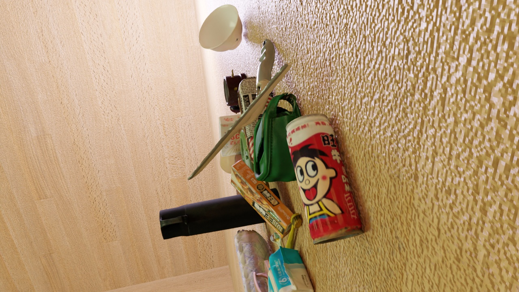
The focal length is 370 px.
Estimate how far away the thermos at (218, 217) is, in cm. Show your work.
Edges: (160, 225), (253, 208)
Actual span across the line of sight ≈ 19.3 cm
Apparent span = sqrt((253 - 160)^2 + (225 - 208)^2) = 95 px
Distance from the camera = focal length * actual span / apparent span = 370 * 19.3 / 95 = 75.2 cm
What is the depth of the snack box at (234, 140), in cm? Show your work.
Edges: (229, 115), (230, 155)
Actual span across the line of sight ≈ 10.6 cm
Apparent span = sqrt((230 - 229)^2 + (155 - 115)^2) = 40 px
Distance from the camera = focal length * actual span / apparent span = 370 * 10.6 / 40 = 98.0 cm
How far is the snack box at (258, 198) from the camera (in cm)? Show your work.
Edges: (231, 166), (290, 228)
Actual span across the line of sight ≈ 16.1 cm
Apparent span = sqrt((290 - 231)^2 + (228 - 166)^2) = 86 px
Distance from the camera = focal length * actual span / apparent span = 370 * 16.1 / 86 = 69.3 cm
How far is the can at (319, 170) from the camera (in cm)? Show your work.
Edges: (305, 115), (337, 240)
Actual span across the line of sight ≈ 13.9 cm
Apparent span = sqrt((337 - 305)^2 + (240 - 115)^2) = 129 px
Distance from the camera = focal length * actual span / apparent span = 370 * 13.9 / 129 = 39.9 cm
